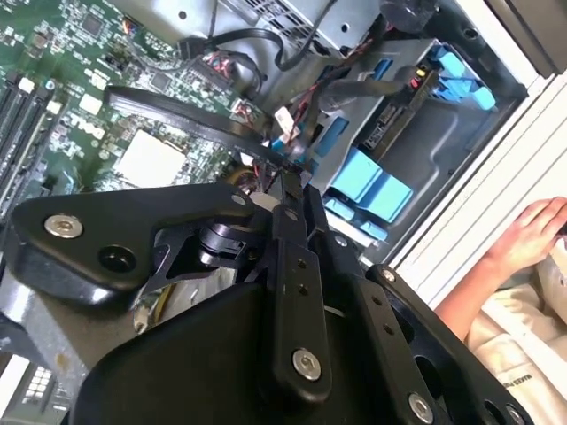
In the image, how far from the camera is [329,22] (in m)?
0.224

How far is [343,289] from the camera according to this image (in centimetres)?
9.7

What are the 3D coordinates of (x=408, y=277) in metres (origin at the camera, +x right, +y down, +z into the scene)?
(0.174, 0.091, 0.481)

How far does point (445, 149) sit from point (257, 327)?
22.0 centimetres

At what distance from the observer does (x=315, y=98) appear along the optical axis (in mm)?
234

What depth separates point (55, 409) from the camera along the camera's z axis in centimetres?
27.4

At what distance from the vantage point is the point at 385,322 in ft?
0.273

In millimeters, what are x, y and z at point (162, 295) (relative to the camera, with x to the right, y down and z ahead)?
(-120, 84, 351)

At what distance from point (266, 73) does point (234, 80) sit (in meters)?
0.032

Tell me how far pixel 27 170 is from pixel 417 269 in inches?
17.85

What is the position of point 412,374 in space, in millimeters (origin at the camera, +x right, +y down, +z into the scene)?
(27, 33, 72)

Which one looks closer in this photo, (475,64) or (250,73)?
(475,64)

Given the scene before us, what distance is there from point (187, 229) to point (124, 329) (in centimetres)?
3.4

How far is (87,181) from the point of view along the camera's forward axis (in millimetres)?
300

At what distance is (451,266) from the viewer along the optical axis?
1.622ft

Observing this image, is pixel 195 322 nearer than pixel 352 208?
Yes

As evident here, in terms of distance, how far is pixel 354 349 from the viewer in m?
0.081

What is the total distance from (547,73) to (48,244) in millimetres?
253

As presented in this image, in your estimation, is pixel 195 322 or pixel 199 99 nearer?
pixel 195 322

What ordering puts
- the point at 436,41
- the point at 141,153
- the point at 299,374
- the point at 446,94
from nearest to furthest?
the point at 299,374, the point at 436,41, the point at 446,94, the point at 141,153

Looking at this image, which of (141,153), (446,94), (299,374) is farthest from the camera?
(141,153)

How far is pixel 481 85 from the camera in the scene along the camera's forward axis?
0.684 feet
